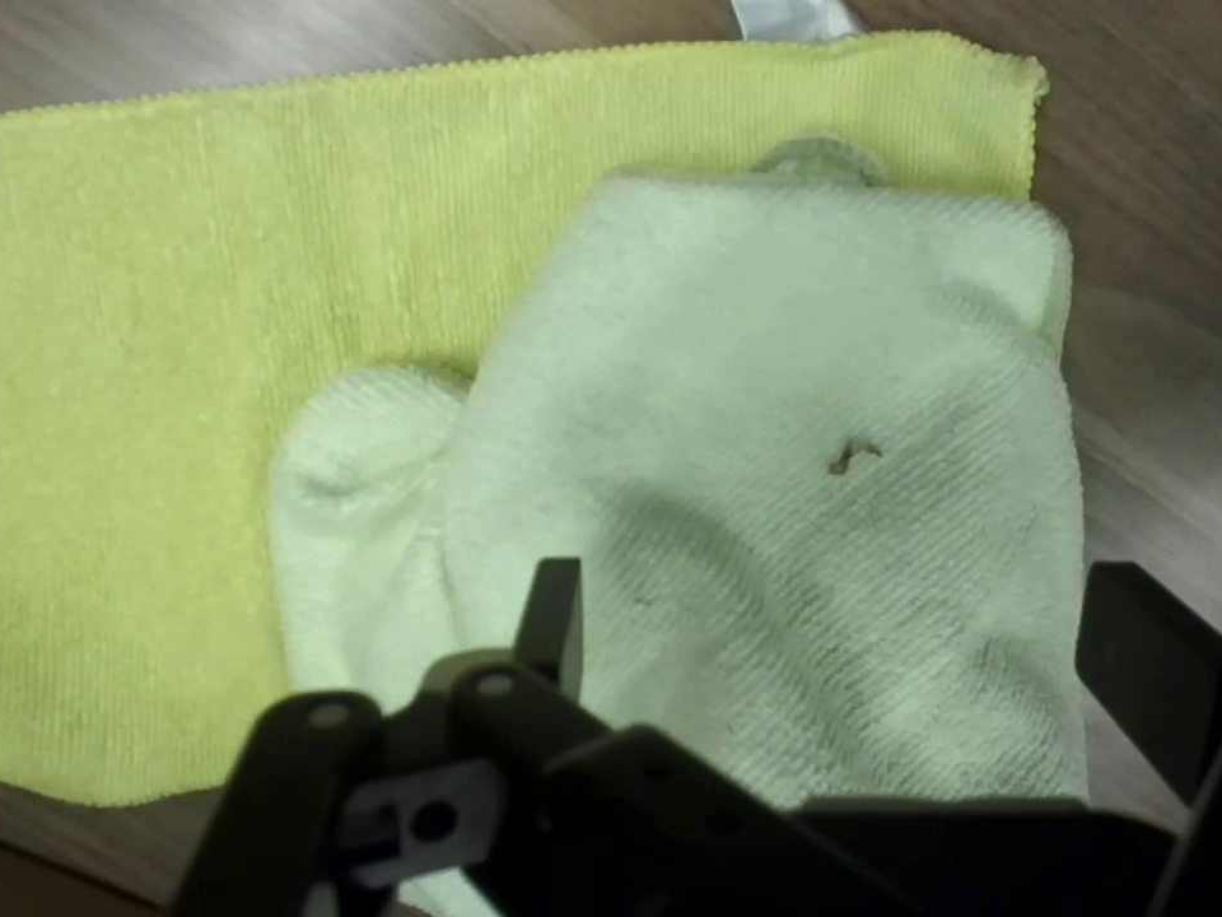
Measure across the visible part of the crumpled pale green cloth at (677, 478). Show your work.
Physical size ~ 18.1 cm
Edge pixels: (270, 491), (1078, 467)
Apparent size = sqrt((1078 - 270)**2 + (491 - 467)**2) = 808 px
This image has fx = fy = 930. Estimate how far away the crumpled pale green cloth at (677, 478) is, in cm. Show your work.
Distance from the camera = focal length * physical size / apparent size = 930 * 18.1 / 808 = 20.8 cm
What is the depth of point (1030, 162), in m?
0.211
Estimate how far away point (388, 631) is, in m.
0.202
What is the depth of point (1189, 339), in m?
0.232
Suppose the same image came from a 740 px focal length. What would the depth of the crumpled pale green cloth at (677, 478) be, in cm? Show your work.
Distance from the camera = focal length * physical size / apparent size = 740 * 18.1 / 808 = 16.6 cm
